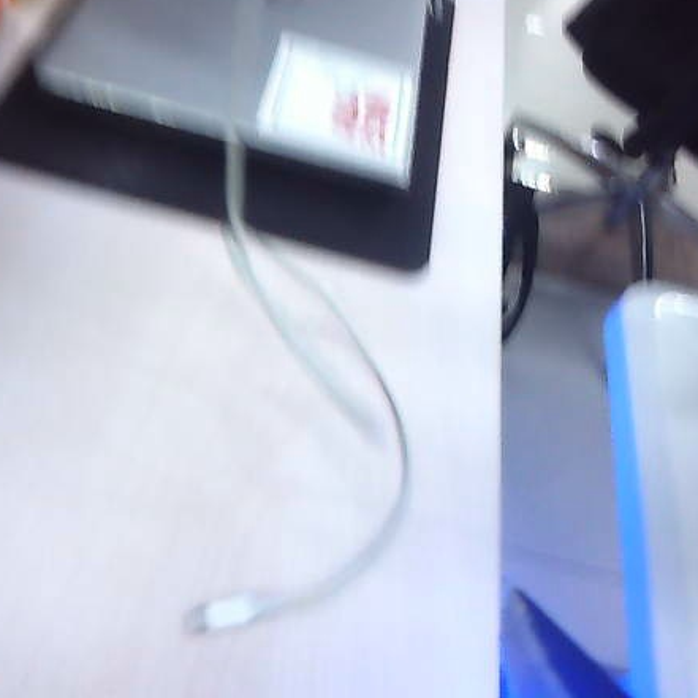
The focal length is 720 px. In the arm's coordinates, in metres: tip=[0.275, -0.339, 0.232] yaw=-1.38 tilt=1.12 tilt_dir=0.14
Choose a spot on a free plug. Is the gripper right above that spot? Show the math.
Free plug: at (222, 618)
Spot straight below the gripper: below the image
Offset right in the image ≈ 0.005 m
Offset up in the image ≈ 0.045 m
Image right, in the arm's axes = (cos(yaw), sin(yaw)) = (cos(-1.38), sin(-1.38)) = (0.190, -0.982)
Image up, in the arm's axes = (-sin(yaw), cos(yaw)) = (0.982, 0.190)
Move = offset right × image right + offset up × image up = 0.005 × (0.190, -0.982) + 0.045 × (0.982, 0.190) = (0.045, 0.004) m
New position = tip + move = (0.275, -0.339) + (0.045, 0.004) = (0.320, -0.335) m
Distance to move = √(0.045² + 0.004²) = 0.045 m
Lined up (within 0.02 m)? 0.045 ≥ 0.02, so no
